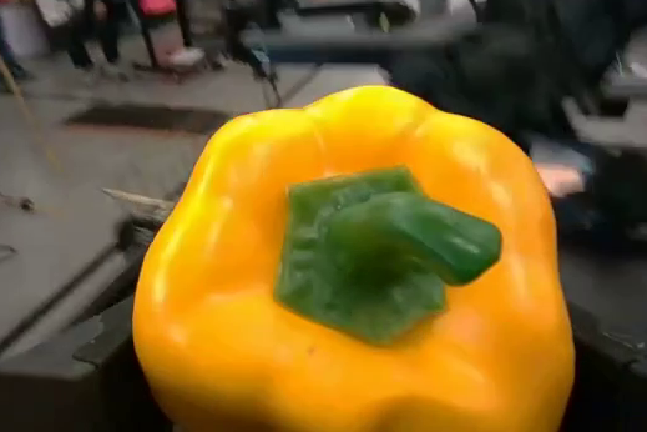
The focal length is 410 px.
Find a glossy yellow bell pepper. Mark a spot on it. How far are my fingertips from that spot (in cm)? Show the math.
Where the fingertips would meet: at (334, 283), depth ≈ 11.0 cm
Glossy yellow bell pepper: at (258, 368), depth ≈ 6.0 cm
Forward = object depth − fingertip depth = 6.0 − 11.0 = -5.0 cm
Right of the fingertips ≈ -1.6 cm
Down from the fingertips ≈ 0.4 cm
Straight-line distance = √(forward² + right² + down²) = √((-5.0)² + (-1.6)² + 0.4²) = 5.3 cm
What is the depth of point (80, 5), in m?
4.24
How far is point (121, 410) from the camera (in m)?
0.06
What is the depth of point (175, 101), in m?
3.60
